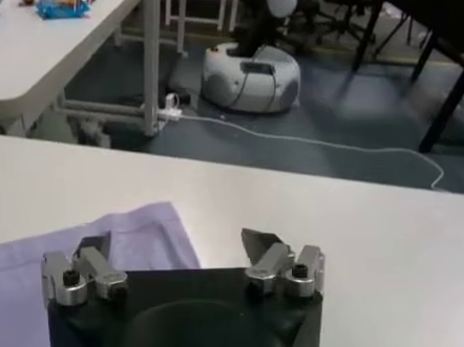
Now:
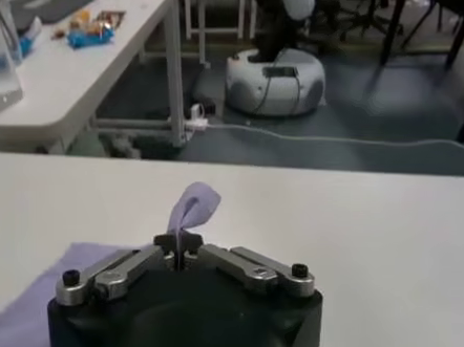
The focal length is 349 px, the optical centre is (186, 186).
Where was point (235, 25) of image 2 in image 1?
[215, 17]
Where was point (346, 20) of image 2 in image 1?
[324, 24]
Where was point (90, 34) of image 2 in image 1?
[63, 4]
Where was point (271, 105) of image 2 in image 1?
[246, 101]
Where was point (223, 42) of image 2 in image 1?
[202, 33]
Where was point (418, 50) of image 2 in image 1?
[388, 61]
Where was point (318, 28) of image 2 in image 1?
[296, 29]
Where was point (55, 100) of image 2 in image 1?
[17, 72]
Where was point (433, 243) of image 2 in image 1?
[424, 263]
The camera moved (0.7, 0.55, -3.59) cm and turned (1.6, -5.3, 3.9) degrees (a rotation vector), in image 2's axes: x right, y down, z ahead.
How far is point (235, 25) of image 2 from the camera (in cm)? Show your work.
Same point in image 1: (215, 17)
Lens distortion: small
Corrected for the turn = (215, 17) rotated by (-1.6, 5.3, -3.9) degrees = (236, 25)
Shift in x = 236 - 235 = 1 px, too small to triangulate
Depth by eye: about 349.1 cm
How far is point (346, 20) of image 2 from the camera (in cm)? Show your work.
Same point in image 1: (324, 24)
Lens distortion: small
Corrected for the turn = (324, 24) rotated by (-1.6, 5.3, -3.9) degrees = (349, 19)
Shift in x = 349 - 346 = 3 px, too small to triangulate
Depth by eye: about 322.9 cm
